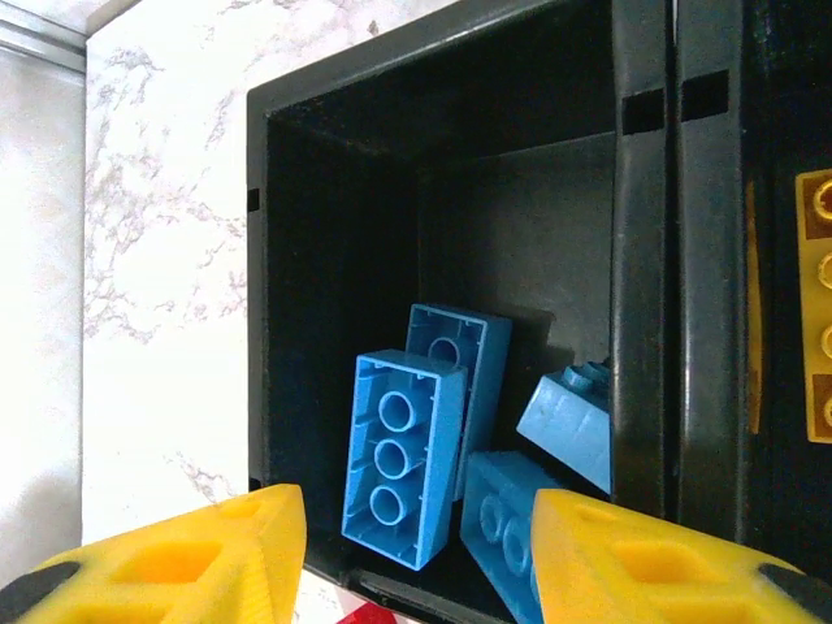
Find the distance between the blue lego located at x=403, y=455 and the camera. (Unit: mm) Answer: about 166 mm
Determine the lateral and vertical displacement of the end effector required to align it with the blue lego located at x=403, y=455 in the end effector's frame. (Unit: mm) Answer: left 5 mm, down 39 mm
